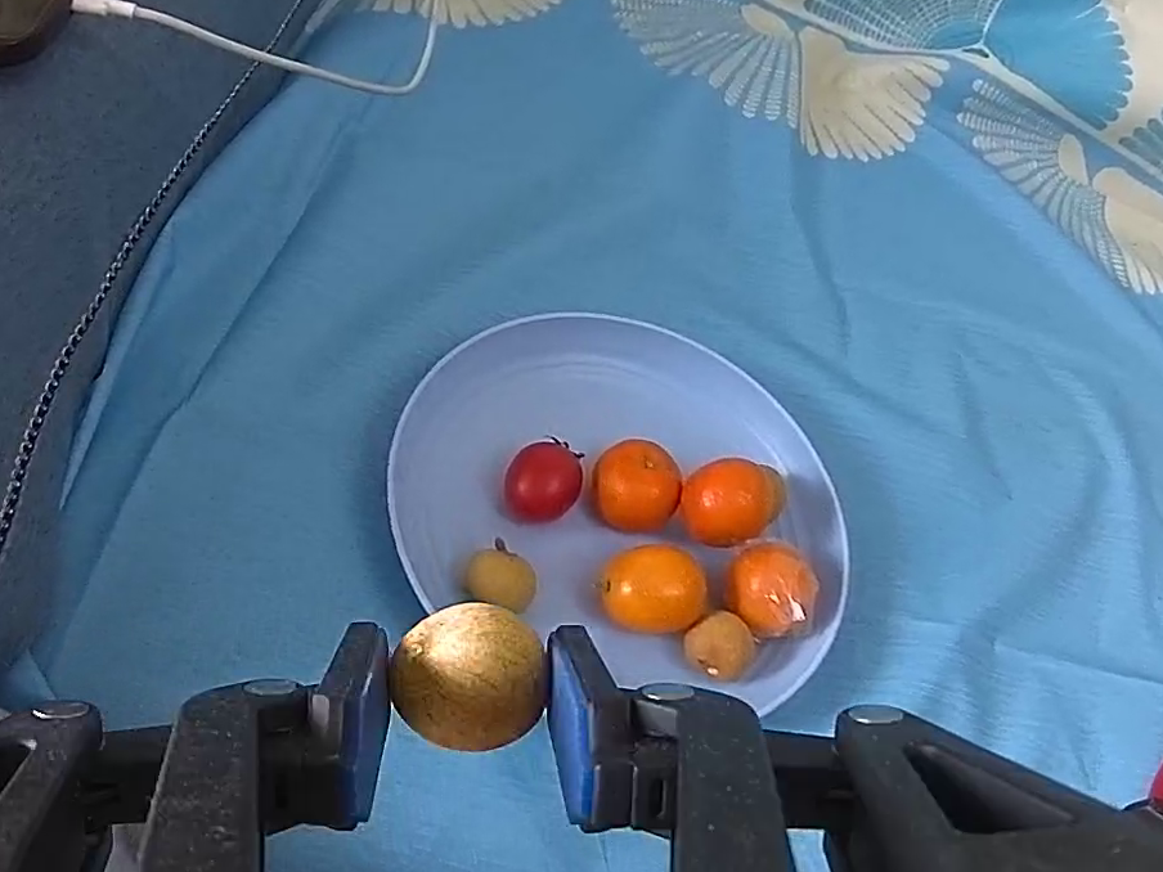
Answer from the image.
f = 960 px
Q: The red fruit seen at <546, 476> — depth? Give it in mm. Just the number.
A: 375
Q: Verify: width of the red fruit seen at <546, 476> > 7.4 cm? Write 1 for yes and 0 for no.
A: 0
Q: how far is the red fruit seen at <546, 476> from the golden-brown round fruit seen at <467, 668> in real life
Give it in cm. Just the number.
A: 24.7
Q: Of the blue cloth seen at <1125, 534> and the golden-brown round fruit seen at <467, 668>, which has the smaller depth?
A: golden-brown round fruit
